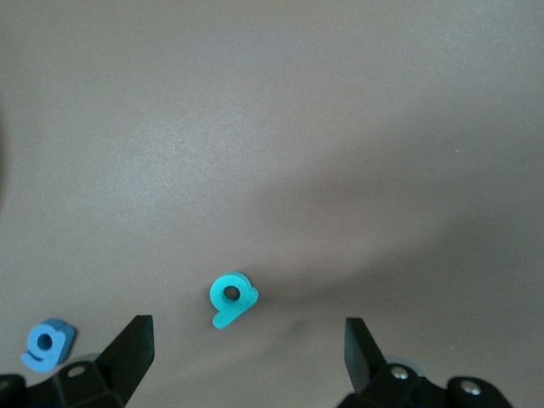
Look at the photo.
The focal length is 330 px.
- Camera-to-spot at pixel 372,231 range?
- about 0.186m
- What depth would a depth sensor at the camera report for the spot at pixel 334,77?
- about 0.179m
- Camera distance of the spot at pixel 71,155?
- about 0.199m
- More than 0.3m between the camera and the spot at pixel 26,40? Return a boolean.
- false
